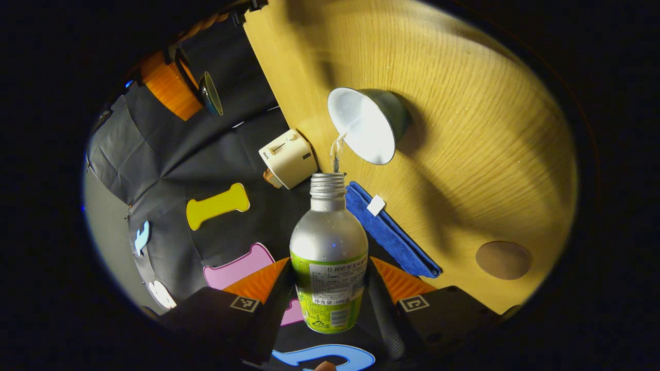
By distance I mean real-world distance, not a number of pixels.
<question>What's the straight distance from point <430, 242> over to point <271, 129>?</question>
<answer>~973 millimetres</answer>
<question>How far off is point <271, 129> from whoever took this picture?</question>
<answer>881 millimetres from the camera.</answer>
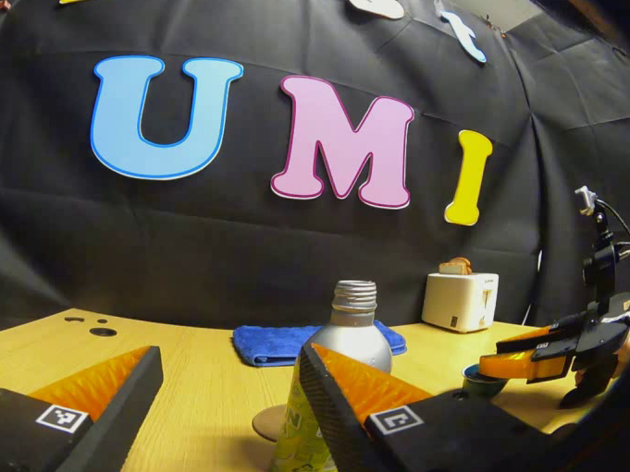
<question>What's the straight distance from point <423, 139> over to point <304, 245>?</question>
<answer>~473 millimetres</answer>
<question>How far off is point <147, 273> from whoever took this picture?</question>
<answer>556 millimetres from the camera.</answer>
